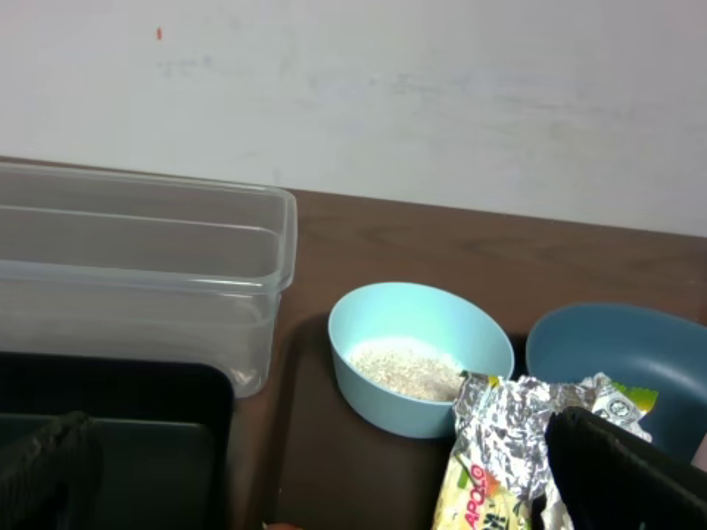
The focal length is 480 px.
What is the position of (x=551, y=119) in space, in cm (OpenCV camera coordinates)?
(22.9, -16.9, 57.1)

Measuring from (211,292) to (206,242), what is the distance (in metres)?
0.12

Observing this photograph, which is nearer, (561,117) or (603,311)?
(603,311)

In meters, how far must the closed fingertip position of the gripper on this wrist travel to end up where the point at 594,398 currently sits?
0.19

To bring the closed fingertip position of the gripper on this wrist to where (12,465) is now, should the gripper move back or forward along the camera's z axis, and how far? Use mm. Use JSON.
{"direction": "back", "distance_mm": 28}

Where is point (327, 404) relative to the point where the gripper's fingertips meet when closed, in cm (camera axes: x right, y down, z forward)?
(-1.0, 5.7, 21.7)

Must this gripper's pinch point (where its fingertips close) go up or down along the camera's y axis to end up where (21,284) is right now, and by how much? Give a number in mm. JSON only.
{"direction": "up", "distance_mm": 23}

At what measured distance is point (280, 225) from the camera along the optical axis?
36.0 cm

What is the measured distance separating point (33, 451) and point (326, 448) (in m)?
0.23

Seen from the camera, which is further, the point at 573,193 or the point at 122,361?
the point at 573,193

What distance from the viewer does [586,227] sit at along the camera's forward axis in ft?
2.08

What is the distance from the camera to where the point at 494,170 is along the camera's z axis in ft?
1.97

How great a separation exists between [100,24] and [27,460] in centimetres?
57.1

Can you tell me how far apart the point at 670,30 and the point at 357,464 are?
0.55 metres

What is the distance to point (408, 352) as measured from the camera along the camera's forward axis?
355 millimetres

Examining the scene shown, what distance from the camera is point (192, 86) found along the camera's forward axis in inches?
21.26

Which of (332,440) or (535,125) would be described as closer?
(332,440)

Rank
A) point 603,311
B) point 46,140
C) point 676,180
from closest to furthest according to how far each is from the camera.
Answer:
point 603,311
point 46,140
point 676,180

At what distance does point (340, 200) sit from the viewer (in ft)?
1.95

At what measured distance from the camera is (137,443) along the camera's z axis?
0.26 m

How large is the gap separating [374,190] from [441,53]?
0.17 metres

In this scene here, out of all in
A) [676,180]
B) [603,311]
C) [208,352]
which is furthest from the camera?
[676,180]

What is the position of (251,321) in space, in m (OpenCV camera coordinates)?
(-0.059, 0.032, 0.269)

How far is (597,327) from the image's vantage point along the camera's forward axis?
376 millimetres

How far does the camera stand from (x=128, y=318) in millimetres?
260

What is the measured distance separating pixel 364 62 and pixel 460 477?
17.44 inches

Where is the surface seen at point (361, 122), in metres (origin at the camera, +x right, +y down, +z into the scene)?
(0.008, -0.168, 0.567)
